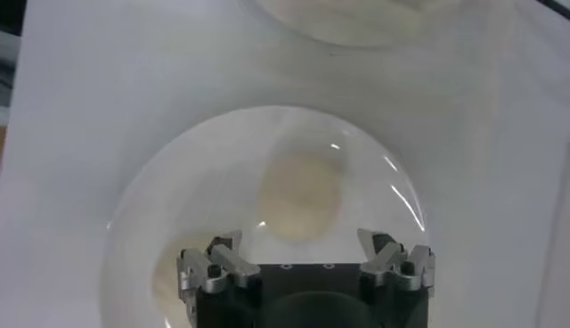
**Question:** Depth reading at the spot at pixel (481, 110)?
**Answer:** roughly 12.6 inches

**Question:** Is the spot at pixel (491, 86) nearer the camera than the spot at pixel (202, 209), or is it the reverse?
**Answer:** the spot at pixel (202, 209)

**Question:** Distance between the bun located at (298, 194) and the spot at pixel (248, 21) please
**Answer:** roughly 6.7 inches

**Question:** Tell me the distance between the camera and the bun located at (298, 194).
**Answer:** roughly 11.4 inches

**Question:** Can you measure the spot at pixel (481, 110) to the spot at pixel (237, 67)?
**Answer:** roughly 10.4 inches

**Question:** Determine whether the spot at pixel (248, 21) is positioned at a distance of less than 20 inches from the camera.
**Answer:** yes

